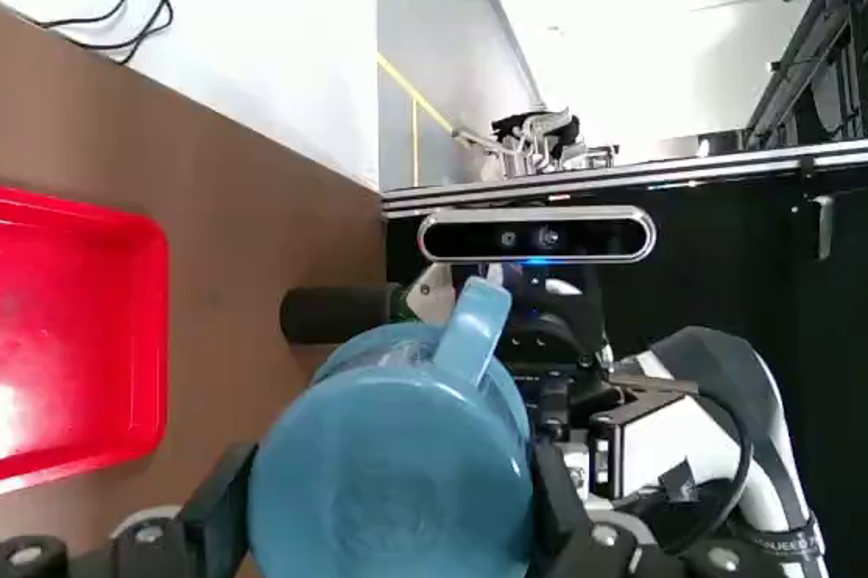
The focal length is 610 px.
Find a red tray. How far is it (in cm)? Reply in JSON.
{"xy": [47, 285], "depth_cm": 58.8}
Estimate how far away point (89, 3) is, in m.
0.655
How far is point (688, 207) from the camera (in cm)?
116.2
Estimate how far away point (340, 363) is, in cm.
14.6
